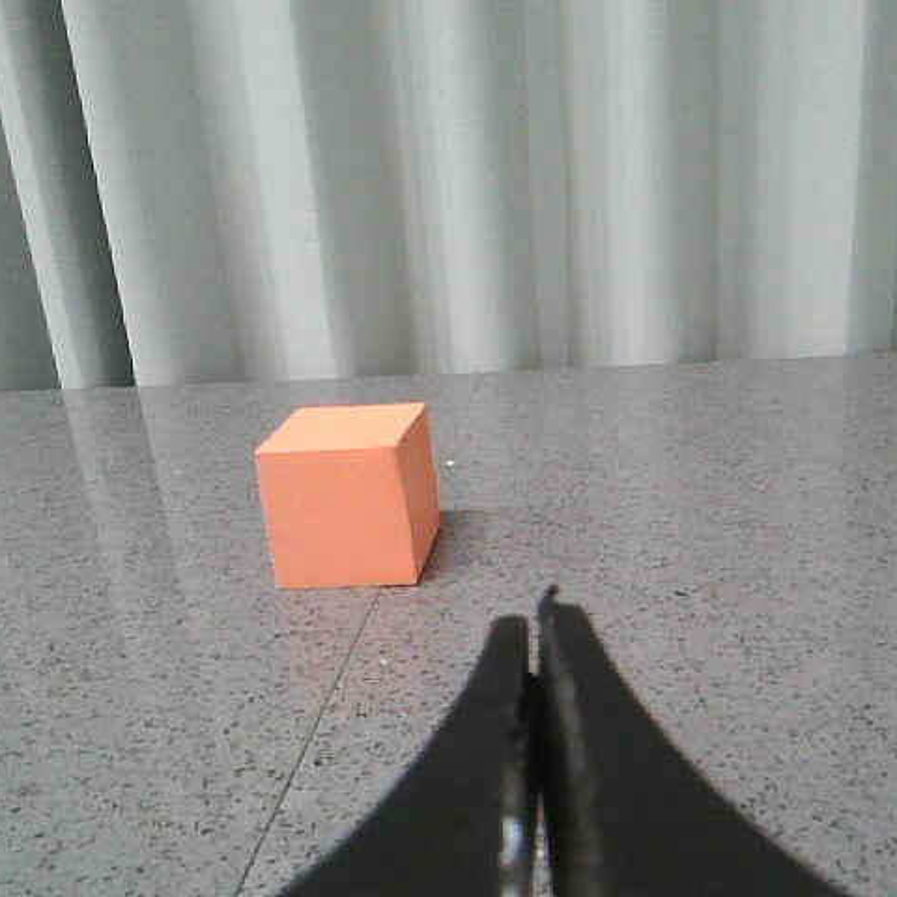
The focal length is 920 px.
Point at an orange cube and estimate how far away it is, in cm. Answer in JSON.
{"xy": [344, 498], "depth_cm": 37.7}
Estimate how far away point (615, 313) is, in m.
0.713
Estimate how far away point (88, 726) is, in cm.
30.7
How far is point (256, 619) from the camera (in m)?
0.369
